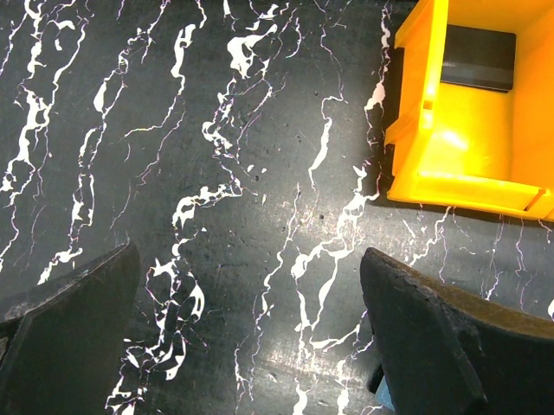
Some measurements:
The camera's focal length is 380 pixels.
1. Find the distance between point 479,334 and the camera.
[a] 14 centimetres [b] 7 centimetres
[b]
2. Point 189,326 — depth?
[a] 80 centimetres [b] 49 centimetres [c] 30 centimetres
[c]
3. Tell me the distance between point 458,178 and point 86,60.
[a] 16 centimetres [b] 32 centimetres
[b]
4. What is the Euclidean distance between point 479,334 and point 399,338?
[a] 8 centimetres [b] 4 centimetres [c] 15 centimetres [d] 2 centimetres
[b]
5. Compare the depth of point 399,338 and point 458,178. Which is farther?
[a] point 458,178 [b] point 399,338
[a]
6. Quick one: depth of point 455,195?
[a] 29 centimetres [b] 15 centimetres
[a]
